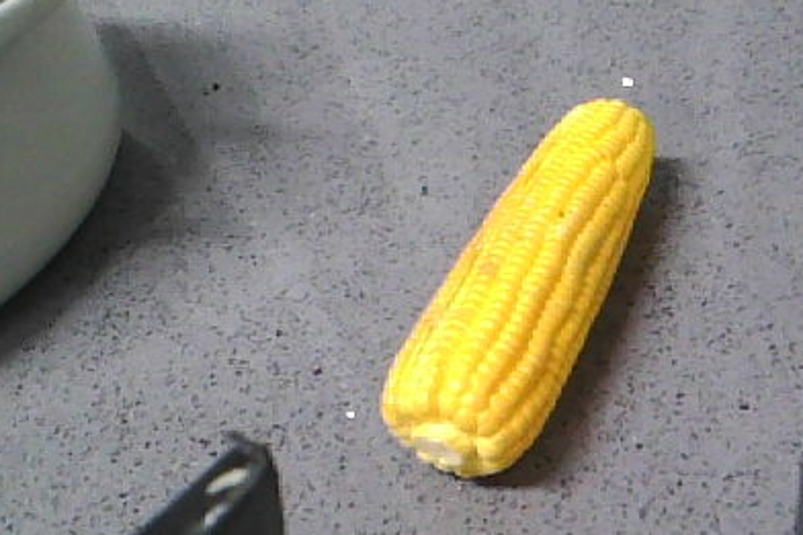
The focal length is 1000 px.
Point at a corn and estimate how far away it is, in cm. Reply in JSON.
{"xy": [480, 369], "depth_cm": 29.1}
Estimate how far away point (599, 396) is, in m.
0.334
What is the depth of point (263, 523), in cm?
10.1
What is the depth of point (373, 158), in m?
0.443
